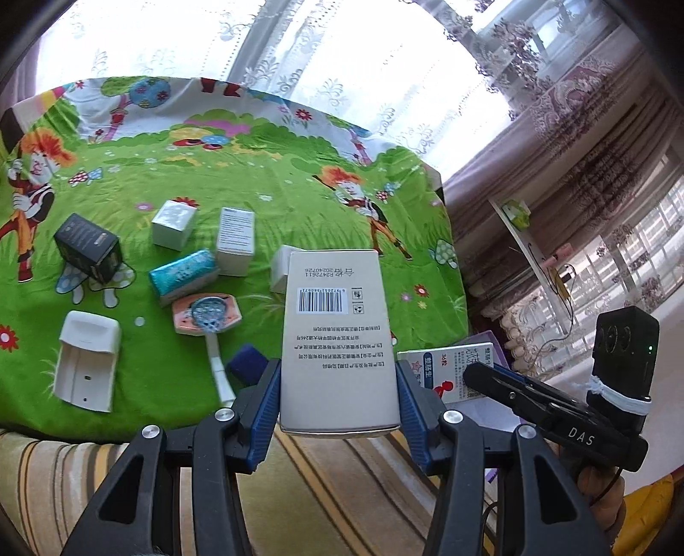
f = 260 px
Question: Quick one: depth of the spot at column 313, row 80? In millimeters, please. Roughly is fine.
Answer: around 522 mm

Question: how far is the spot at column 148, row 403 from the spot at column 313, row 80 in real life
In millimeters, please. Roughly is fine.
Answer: around 754 mm

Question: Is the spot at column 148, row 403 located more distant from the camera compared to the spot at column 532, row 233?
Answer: no

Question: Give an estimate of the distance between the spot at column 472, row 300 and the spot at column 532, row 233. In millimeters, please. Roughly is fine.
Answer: around 638 mm

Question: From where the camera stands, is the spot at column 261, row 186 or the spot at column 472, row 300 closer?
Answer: the spot at column 261, row 186

